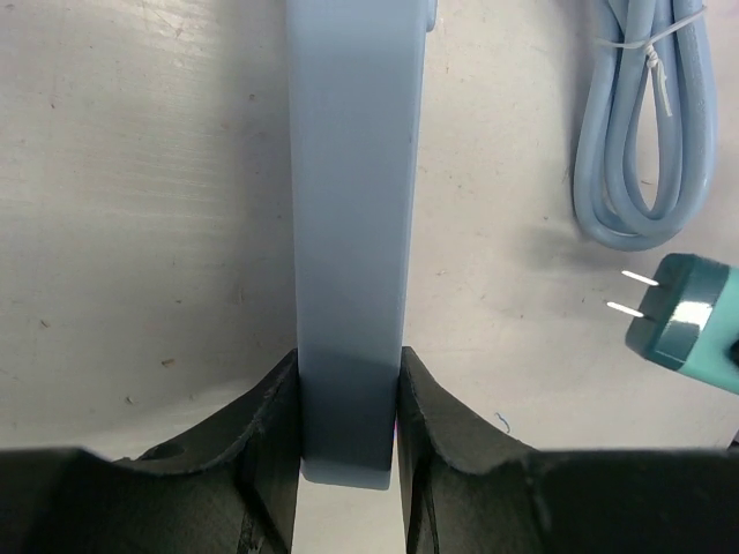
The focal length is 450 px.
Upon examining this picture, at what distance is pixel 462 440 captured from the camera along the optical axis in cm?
7.8

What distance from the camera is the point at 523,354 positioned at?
0.724 feet

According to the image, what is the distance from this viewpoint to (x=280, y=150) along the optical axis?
12.4 cm

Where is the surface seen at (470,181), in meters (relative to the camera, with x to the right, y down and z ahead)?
(0.034, -0.036, 0.161)

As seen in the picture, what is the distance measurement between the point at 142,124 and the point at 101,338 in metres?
0.058

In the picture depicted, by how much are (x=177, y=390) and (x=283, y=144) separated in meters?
0.080

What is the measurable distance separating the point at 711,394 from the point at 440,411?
1.404 ft

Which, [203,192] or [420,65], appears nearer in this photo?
[420,65]

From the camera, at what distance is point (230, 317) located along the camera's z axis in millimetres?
136

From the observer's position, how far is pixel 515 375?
22.5cm

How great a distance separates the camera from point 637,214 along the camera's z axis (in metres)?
0.184

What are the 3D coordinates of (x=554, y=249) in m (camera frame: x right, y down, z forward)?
(0.080, -0.014, 0.201)

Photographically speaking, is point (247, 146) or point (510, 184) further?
point (510, 184)

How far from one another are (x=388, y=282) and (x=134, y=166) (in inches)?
2.66

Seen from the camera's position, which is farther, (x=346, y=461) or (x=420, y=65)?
(x=346, y=461)

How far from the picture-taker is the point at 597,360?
0.263 meters

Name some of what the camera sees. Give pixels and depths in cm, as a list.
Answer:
- plug (681, 324): 15.1 cm
- long light-blue power strip (352, 208): 9.6 cm

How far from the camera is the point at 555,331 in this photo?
22.7 cm
